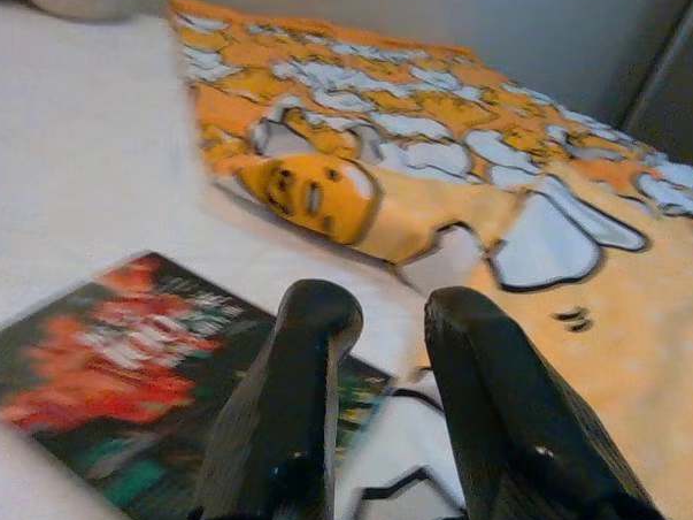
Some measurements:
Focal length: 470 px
Operator: Find the depth of the surface at (475, 310). (Unit: millimetres)
Robot: 86 millimeters
Operator: The surface at (640, 306) is how far from the surface at (544, 173)? (Unit: millimetres)
Robot: 162 millimeters
Operator: What's the camera's distance to the surface at (640, 306)? (Unit: millimetres)
Robot: 309 millimeters
